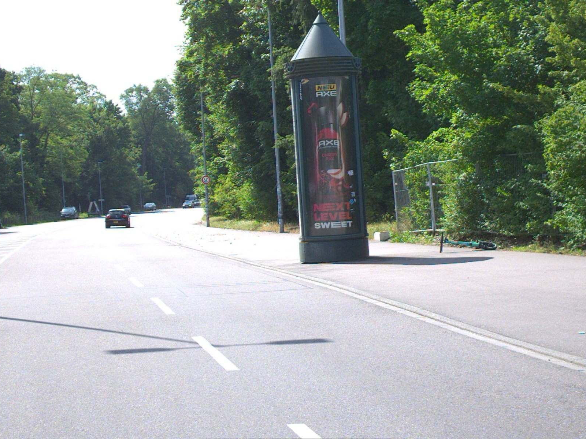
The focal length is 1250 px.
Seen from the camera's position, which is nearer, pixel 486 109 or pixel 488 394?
pixel 488 394

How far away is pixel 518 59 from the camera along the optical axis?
88.7 ft

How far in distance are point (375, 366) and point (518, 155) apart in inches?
692

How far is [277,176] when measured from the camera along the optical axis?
207 feet

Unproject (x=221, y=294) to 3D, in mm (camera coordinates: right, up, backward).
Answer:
(-1191, -1240, -20827)

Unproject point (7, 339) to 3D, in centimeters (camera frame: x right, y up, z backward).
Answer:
(-346, -145, -1524)

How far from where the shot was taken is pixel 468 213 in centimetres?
2980

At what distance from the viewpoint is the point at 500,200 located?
2924 centimetres

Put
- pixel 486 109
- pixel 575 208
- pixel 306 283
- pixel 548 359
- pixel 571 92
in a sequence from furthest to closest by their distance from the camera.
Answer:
pixel 486 109
pixel 571 92
pixel 575 208
pixel 306 283
pixel 548 359

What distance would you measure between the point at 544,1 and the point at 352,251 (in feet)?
23.3

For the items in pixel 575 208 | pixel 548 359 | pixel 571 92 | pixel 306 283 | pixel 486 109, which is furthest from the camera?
pixel 486 109

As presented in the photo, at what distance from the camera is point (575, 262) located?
2253cm

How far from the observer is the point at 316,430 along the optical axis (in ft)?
28.5

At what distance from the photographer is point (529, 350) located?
41.9ft

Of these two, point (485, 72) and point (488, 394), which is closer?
point (488, 394)

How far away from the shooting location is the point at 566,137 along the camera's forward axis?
23598 mm

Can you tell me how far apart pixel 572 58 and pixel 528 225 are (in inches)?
162

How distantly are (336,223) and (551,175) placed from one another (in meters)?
4.74

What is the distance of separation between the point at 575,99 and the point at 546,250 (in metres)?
3.16

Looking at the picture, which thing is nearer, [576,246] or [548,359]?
[548,359]

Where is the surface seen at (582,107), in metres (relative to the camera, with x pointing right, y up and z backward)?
(5.57, 2.15, -24.16)

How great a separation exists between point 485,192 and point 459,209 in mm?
1423

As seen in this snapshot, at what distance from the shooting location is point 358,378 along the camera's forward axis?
11165 mm
